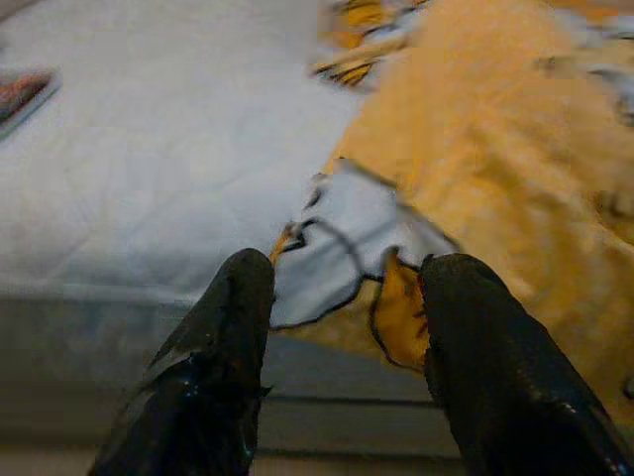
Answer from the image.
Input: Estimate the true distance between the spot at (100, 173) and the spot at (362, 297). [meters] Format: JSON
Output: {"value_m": 0.332}
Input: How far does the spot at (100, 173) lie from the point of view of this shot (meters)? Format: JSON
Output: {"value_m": 0.468}
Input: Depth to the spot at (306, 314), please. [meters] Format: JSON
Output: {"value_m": 0.405}
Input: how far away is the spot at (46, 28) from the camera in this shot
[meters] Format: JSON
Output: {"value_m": 0.851}
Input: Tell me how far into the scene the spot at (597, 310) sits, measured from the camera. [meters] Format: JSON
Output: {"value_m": 0.374}
